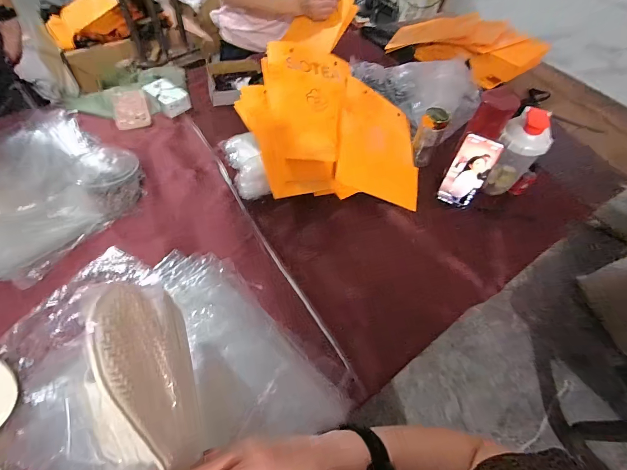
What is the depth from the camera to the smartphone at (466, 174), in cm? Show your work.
Edges: (486, 138), (451, 204)
Physical size parallel to the image plane ≈ 15.7 cm
Apparent size = √((486 − 451)² + (204 − 138)²) = 75 px
Focal length ≈ 310 px
Distance = focal length × physical size / apparent size = 310 × 15.7 / 75 = 64.9 cm
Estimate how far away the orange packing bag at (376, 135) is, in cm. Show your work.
Edges: (354, 77), (343, 198)
Physical size parallel to the image plane ≈ 27.1 cm
Apparent size = √((354 − 343)² + (198 − 77)²) = 121 px
Distance = focal length × physical size / apparent size = 310 × 27.1 / 121 = 69.4 cm
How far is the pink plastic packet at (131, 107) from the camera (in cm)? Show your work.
Edges: (128, 89), (134, 129)
Physical size parallel to the image plane ≈ 10.8 cm
Apparent size = √((134 − 128)² + (129 − 89)²) = 40 px
Distance = focal length × physical size / apparent size = 310 × 10.8 / 40 = 83.7 cm
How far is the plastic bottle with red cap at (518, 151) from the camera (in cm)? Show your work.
Edges: (551, 116), (482, 187)
Physical size parallel to the image plane ≈ 20.5 cm
Apparent size = √((551 − 482)² + (187 − 116)²) = 99 px
Distance = focal length × physical size / apparent size = 310 × 20.5 / 99 = 64.2 cm
